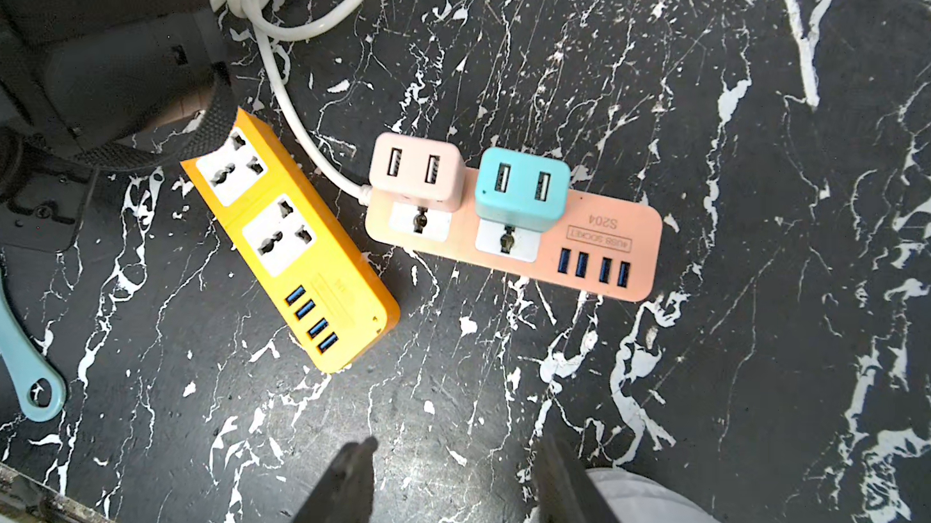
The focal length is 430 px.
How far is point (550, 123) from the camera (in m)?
0.27
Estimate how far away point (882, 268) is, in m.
0.24
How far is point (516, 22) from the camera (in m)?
0.28
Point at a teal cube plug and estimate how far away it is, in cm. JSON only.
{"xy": [522, 185], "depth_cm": 19.0}
